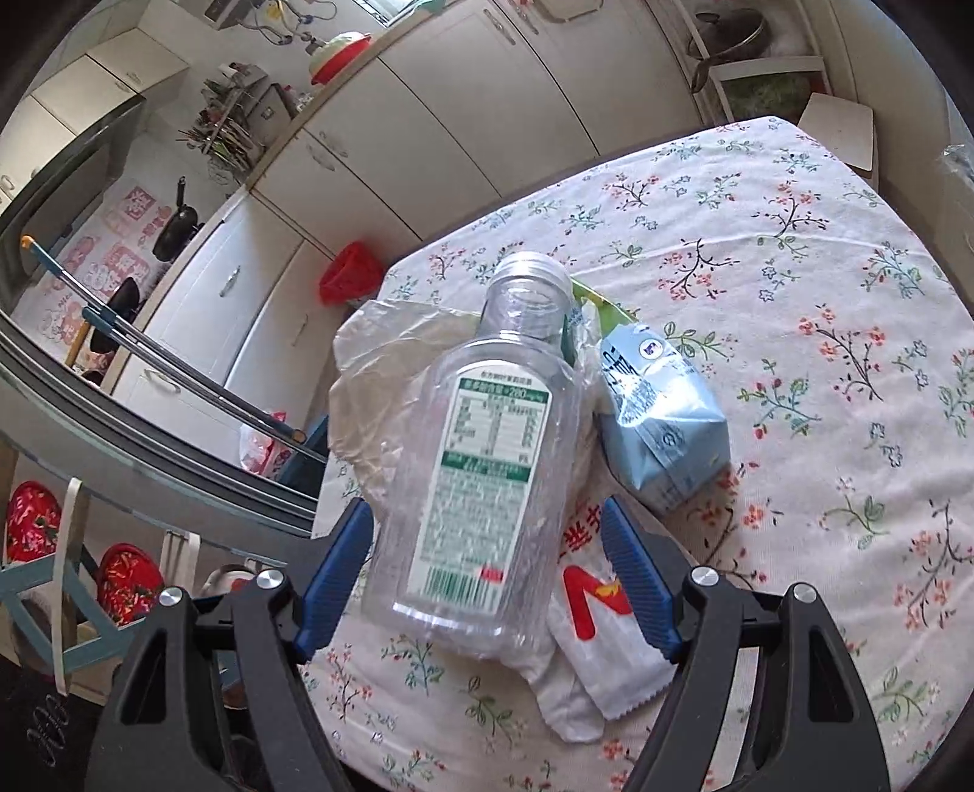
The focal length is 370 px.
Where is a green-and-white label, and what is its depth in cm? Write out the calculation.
Position in the image: (498, 405)
Endpoints: (434, 473), (527, 496)
Span in pixels = √((527 − 434)² + (496 − 473)²) = 96 px
Actual span ≈ 2.8 cm
Depth = focal length × actual span / span in pixels = 370 × 2.8 / 96 = 10.8 cm
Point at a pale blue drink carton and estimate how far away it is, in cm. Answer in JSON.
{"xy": [664, 438], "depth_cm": 11.8}
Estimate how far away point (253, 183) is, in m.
1.033
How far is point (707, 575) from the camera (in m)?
0.071
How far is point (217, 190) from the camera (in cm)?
131.4
